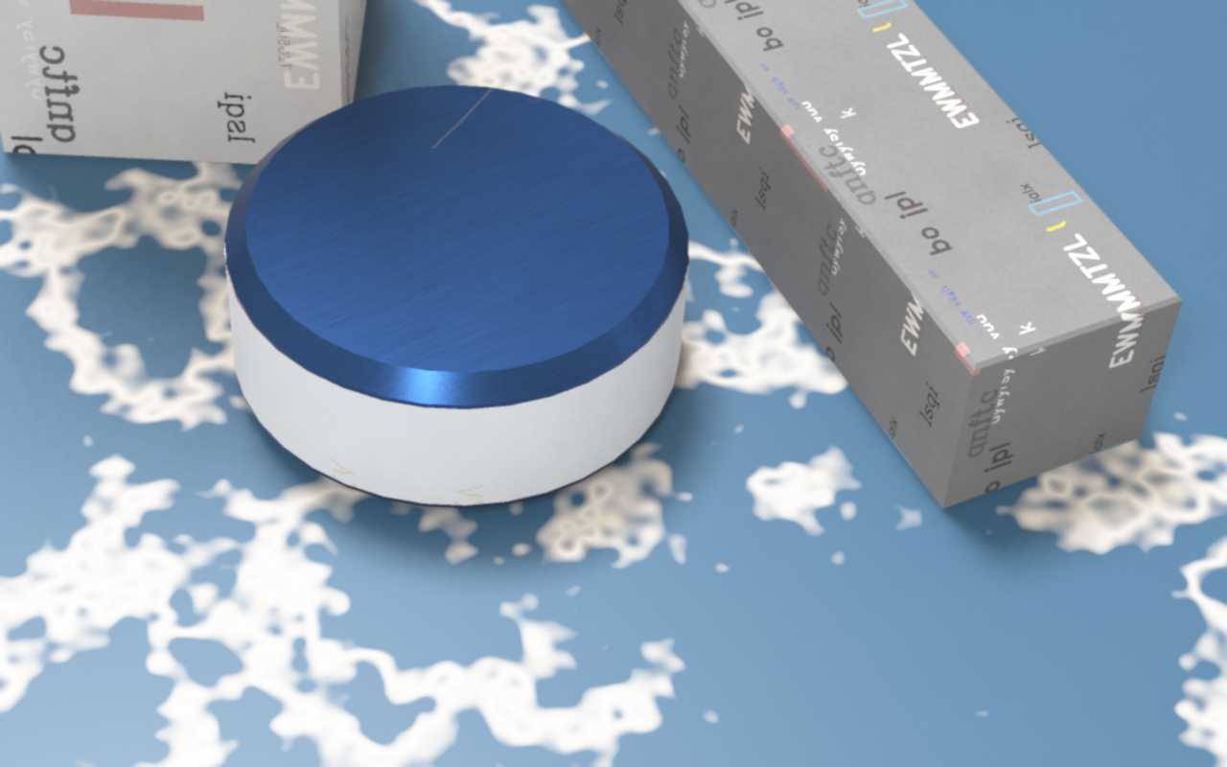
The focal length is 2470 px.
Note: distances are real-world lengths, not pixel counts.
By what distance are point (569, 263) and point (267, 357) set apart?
0.185ft

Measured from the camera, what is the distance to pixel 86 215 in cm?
49.7

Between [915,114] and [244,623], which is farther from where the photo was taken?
[915,114]

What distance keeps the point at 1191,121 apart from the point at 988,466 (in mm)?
125

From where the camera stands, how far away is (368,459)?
0.437 m

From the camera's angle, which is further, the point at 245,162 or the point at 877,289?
the point at 245,162

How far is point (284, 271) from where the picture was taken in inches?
17.25

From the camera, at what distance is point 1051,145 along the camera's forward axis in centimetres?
52.8

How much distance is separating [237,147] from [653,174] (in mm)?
95

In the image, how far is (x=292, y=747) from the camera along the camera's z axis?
41.1 centimetres

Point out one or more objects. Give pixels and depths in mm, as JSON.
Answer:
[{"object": "can", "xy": [456, 295], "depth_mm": 436}]

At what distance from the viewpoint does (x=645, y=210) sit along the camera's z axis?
45.4cm

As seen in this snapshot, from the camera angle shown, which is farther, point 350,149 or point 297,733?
point 350,149

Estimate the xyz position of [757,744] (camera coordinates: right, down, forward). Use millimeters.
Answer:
(24, 61, 416)

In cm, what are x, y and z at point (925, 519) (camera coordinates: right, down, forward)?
(5.7, 2.5, 45.3)

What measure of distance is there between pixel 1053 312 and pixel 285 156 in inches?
5.66

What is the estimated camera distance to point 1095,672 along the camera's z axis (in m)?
0.430

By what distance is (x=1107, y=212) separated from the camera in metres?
0.514
